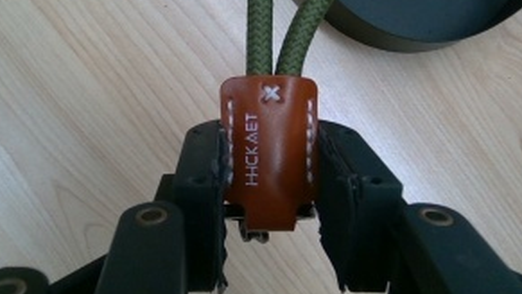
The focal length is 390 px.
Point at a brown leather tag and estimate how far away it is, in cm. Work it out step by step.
Position in the image: (269, 121)
Edge pixels: (269, 76), (269, 230)
Apparent size = 230 − 76 = 154 px
Actual size ≈ 3.7 cm
Depth = focal length × actual size / apparent size = 390 × 3.7 / 154 = 9.4 cm
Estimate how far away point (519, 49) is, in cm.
23.5
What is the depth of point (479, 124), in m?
0.233
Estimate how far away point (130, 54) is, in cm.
22.8
